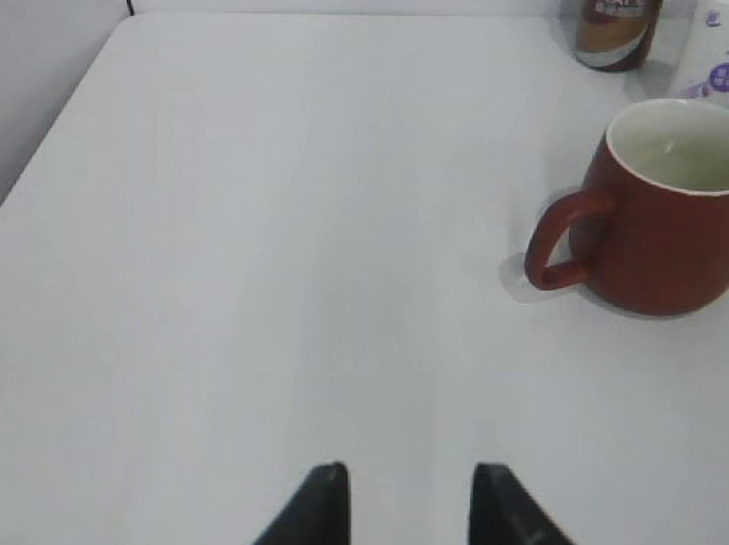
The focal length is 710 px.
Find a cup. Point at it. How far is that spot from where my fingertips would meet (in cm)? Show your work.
Where the fingertips would meet: pixel (407, 535), depth ≈ 12.0 cm
Cup: pixel (668, 204), depth ≈ 32.6 cm
Ahead = object depth − fingertip depth = 32.6 − 12.0 = 20.6 cm
Right of the fingertips ≈ 12.3 cm
Down from the fingertips ≈ -9.0 cm
Straight-line distance = √(ahead² + right² + down²) = √(20.6² + 12.3² + (-9.0)²) = 25.6 cm
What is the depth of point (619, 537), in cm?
29.5
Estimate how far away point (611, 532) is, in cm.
29.7
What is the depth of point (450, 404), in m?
0.341
